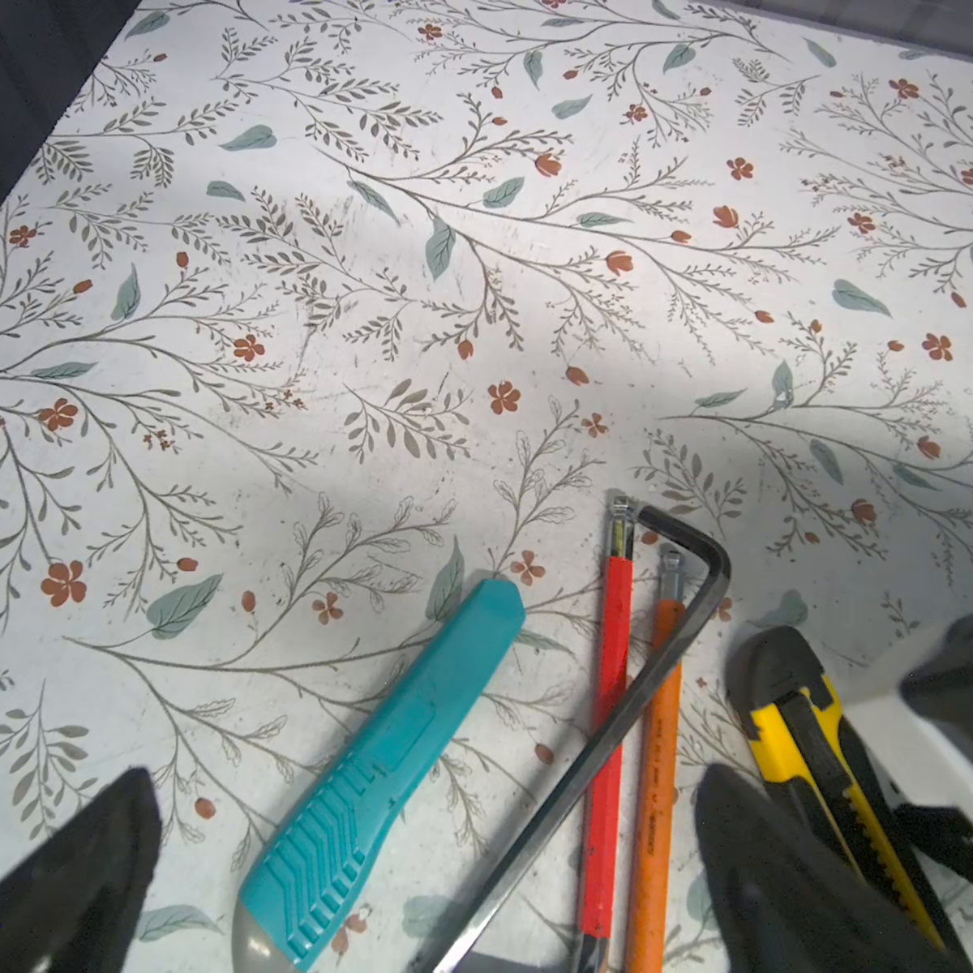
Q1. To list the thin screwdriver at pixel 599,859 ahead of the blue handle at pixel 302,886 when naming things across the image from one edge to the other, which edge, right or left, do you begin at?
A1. Right

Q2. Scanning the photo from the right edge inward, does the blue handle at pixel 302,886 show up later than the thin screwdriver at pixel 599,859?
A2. Yes

